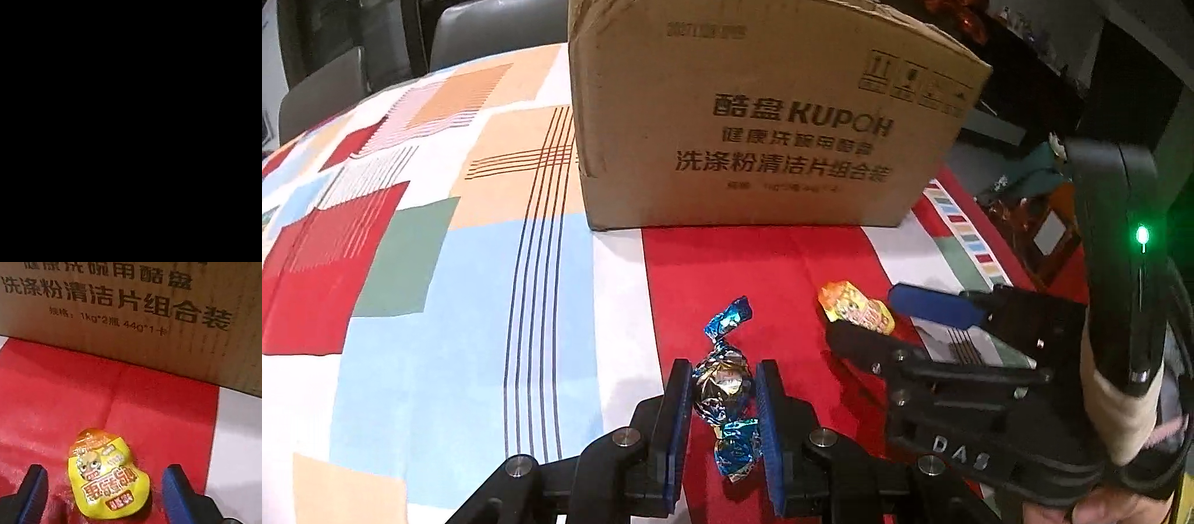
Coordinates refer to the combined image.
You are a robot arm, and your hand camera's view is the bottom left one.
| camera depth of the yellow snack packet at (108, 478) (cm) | 12 |
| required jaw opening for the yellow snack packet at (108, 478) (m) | 0.03 |
